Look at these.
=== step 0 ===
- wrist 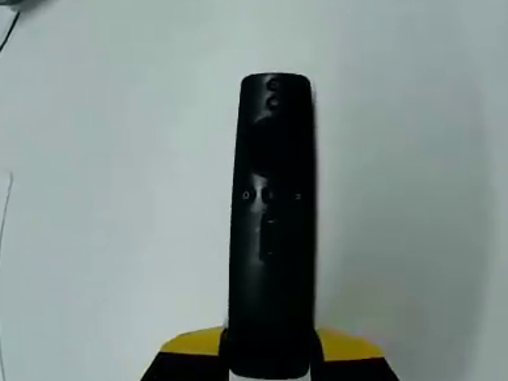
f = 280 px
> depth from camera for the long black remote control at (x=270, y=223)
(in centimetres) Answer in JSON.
{"estimate_cm": 11.6}
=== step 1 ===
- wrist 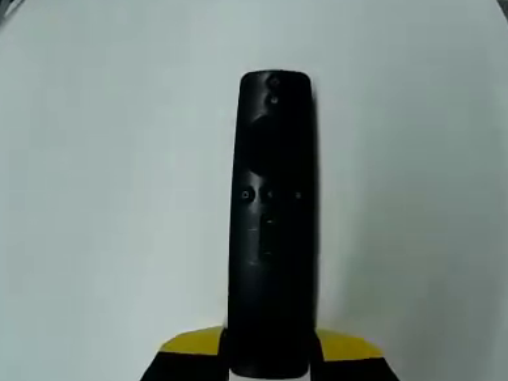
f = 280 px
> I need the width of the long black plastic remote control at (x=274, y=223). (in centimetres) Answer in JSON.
{"estimate_cm": 3.7}
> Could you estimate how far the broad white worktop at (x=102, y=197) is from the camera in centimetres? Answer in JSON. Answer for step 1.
{"estimate_cm": 14.2}
